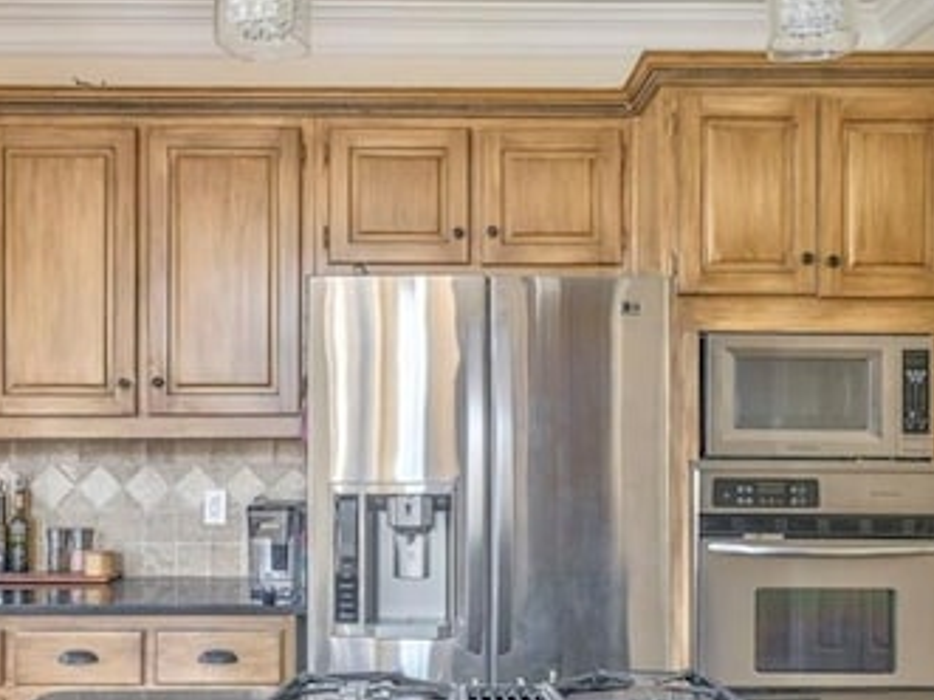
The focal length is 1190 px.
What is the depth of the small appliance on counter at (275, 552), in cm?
339.6
